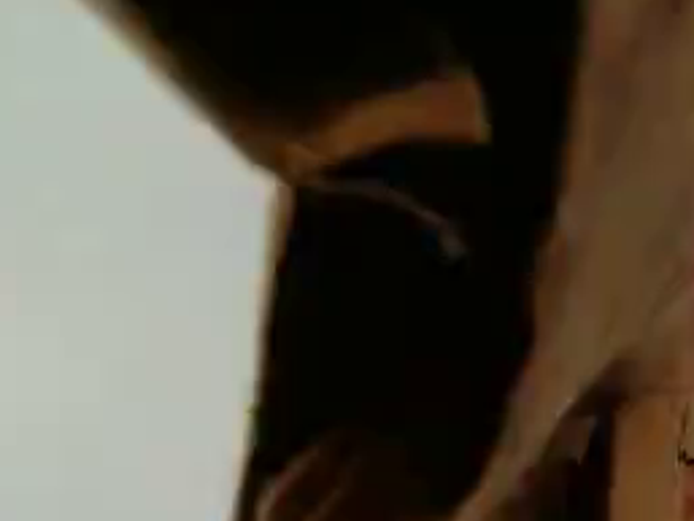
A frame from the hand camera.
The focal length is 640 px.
<question>The spot at <147, 128> is how far from the camera?</question>
<answer>1151 millimeters</answer>
<question>How far is the spot at <25, 168> from where the picture was taken?</question>
<answer>1196 millimeters</answer>
<question>What distance is the spot at <79, 479> from the camera at?</question>
<answer>948 millimeters</answer>
